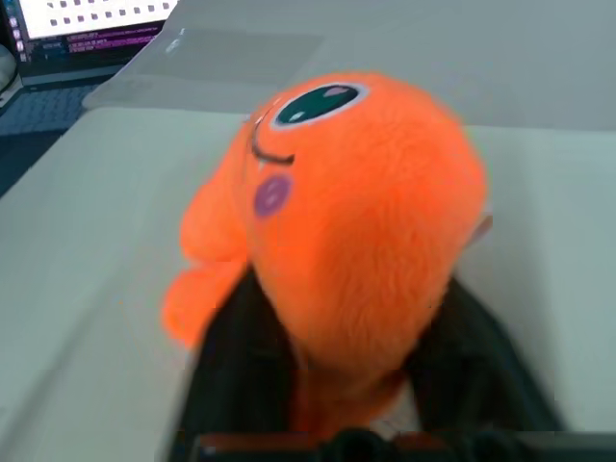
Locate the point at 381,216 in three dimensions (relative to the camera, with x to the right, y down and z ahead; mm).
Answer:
(12, -2, 60)

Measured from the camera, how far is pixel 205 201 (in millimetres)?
112

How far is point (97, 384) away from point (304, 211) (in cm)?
8.8

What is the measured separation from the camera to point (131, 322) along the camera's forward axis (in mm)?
119

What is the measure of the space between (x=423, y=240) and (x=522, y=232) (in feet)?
0.274

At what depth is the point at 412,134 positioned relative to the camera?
6.7 centimetres

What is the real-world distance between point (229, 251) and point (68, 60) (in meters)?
0.608

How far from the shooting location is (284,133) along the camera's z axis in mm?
76

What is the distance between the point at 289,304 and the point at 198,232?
57mm

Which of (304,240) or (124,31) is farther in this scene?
(124,31)

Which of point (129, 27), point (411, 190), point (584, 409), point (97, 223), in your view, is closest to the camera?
point (411, 190)

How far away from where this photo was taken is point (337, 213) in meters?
0.061

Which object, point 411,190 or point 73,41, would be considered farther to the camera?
point 73,41

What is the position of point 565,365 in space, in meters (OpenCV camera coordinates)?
(0.067, 0.035, 0.097)

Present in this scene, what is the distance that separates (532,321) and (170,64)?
0.239 metres

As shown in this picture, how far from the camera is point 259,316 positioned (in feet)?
0.210

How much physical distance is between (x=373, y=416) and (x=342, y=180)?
43 mm

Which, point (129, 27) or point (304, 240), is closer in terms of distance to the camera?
point (304, 240)

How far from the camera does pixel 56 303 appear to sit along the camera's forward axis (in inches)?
5.02

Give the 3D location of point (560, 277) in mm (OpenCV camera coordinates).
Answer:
(77, 14, 113)

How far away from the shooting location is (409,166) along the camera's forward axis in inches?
2.50

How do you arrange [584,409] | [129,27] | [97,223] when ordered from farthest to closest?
1. [129,27]
2. [97,223]
3. [584,409]

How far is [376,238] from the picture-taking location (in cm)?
6.0
